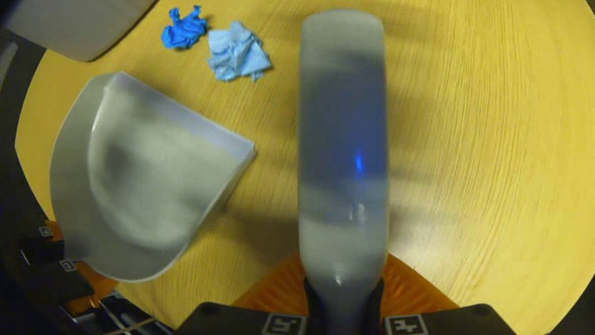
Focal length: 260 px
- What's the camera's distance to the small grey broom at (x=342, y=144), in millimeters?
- approx. 84 mm
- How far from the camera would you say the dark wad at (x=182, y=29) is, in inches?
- approx. 7.1 in
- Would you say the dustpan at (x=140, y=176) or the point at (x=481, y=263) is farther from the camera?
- the dustpan at (x=140, y=176)
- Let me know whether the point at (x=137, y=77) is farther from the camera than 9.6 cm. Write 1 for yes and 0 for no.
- 1
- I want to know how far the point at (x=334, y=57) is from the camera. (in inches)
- approx. 3.3 in
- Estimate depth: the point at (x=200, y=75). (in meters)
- approx. 0.194 m
